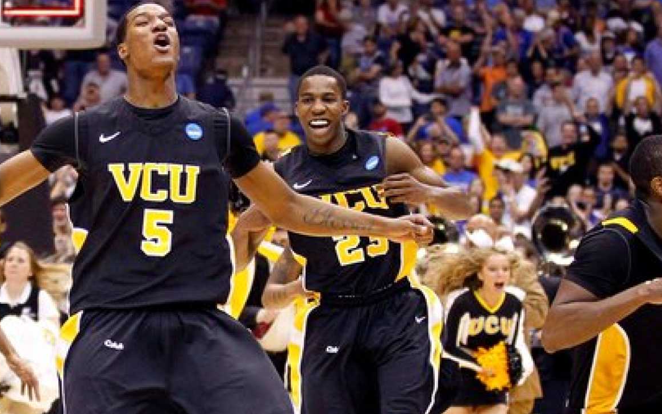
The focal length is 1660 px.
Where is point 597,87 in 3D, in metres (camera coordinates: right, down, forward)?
(3.12, -1.39, 19.48)

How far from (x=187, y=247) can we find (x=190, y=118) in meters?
0.47

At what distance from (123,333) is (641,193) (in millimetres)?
1966

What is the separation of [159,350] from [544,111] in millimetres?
13805

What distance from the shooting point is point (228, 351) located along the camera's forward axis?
18.6ft

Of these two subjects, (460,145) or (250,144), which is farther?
(460,145)

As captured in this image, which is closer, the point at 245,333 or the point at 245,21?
the point at 245,333

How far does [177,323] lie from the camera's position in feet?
18.6

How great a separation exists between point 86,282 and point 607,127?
531 inches

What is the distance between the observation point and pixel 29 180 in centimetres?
584

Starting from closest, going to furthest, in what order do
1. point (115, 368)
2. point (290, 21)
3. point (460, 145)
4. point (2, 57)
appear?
point (115, 368)
point (2, 57)
point (460, 145)
point (290, 21)

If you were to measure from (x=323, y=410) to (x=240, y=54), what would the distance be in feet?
52.0

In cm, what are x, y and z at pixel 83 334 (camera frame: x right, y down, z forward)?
(-86, 44, 576)

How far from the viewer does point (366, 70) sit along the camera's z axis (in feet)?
66.7

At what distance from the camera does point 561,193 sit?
17.1 metres

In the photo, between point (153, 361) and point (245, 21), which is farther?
point (245, 21)

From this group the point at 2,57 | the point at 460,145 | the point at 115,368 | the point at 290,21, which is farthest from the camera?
the point at 290,21

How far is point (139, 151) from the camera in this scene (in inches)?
226

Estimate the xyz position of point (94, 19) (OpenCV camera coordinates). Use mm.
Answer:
(-1749, -1385, 12319)

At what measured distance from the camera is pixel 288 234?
8069 millimetres

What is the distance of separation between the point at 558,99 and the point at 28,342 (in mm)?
9376

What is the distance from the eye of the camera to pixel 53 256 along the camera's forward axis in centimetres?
1252

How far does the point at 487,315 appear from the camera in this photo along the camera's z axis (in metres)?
11.0
